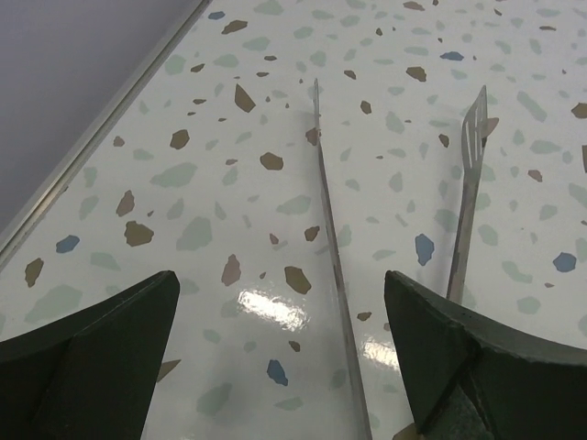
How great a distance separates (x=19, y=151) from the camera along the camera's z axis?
27.4cm

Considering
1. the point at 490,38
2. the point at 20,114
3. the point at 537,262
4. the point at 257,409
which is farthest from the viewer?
the point at 490,38

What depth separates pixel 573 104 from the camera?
0.279 meters

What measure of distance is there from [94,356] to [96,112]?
0.286m

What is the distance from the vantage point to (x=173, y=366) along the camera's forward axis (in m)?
0.205

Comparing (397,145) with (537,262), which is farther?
(397,145)

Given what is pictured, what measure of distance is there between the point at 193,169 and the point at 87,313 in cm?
17.9

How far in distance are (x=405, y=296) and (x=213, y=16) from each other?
0.335 metres

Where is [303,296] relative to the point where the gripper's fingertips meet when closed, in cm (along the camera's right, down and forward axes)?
(1.0, 2.1, 7.2)

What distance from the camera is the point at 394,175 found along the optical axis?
0.255 meters

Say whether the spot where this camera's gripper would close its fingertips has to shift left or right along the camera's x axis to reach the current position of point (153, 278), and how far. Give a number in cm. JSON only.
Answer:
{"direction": "left", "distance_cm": 4.7}

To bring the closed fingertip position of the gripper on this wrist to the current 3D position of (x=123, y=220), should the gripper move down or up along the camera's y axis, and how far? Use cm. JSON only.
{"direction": "up", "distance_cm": 2.6}

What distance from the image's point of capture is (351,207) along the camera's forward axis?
24.6 centimetres

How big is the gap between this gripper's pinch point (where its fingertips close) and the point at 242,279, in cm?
8.4

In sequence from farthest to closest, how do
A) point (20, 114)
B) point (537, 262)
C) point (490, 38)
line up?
1. point (490, 38)
2. point (20, 114)
3. point (537, 262)

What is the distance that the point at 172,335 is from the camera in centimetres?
21.3

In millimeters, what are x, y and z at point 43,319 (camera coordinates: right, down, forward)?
(-159, 60, 220)

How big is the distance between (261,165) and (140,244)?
0.329 ft

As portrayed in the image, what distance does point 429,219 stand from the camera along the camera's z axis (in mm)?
240

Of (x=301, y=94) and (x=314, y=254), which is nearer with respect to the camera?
(x=314, y=254)

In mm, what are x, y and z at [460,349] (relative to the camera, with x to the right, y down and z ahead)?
(38, 30, 83)

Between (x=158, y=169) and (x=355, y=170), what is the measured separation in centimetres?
14.6

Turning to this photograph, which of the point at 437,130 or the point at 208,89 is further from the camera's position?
the point at 208,89

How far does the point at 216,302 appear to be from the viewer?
221 mm

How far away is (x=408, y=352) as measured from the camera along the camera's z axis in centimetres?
12.0

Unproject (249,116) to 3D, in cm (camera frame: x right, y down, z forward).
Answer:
(-3.9, -8.4, 28.4)

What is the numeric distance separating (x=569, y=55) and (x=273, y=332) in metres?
0.334
